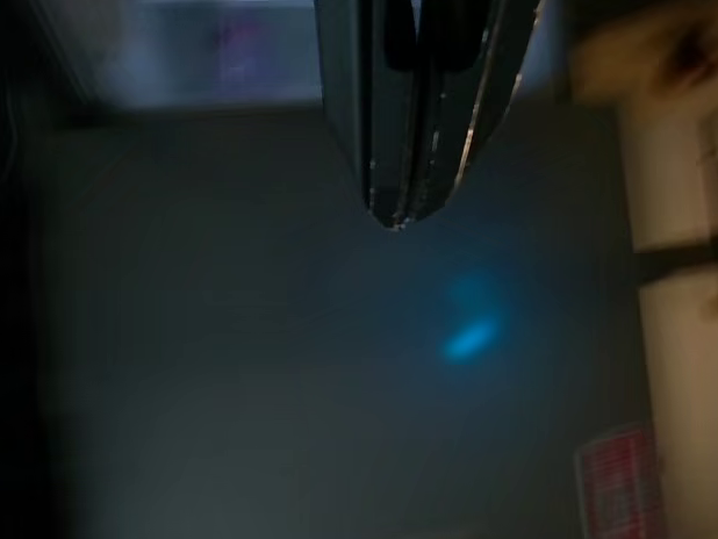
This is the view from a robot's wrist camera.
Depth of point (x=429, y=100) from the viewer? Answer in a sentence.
In camera coordinates, point (x=429, y=100) has a depth of 7.3 centimeters.
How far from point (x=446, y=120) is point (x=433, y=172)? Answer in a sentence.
The distance separating point (x=433, y=172) and point (x=446, y=120) is roughly 1.2 centimeters.
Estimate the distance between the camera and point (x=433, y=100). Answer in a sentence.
The image puts point (x=433, y=100) at a depth of 7.3 centimeters.
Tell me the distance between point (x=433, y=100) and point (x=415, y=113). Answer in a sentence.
Going straight from point (x=433, y=100) to point (x=415, y=113) covers 0.4 centimeters.
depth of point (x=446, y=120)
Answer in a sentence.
Point (x=446, y=120) appears at a camera distance of 7.6 centimeters.
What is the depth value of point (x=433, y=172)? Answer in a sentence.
Point (x=433, y=172) appears at a camera distance of 8.6 centimeters.
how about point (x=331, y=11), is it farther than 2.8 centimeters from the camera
Yes
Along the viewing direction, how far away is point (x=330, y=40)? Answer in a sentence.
From the viewpoint of this photo, point (x=330, y=40) is 7.1 centimeters away.
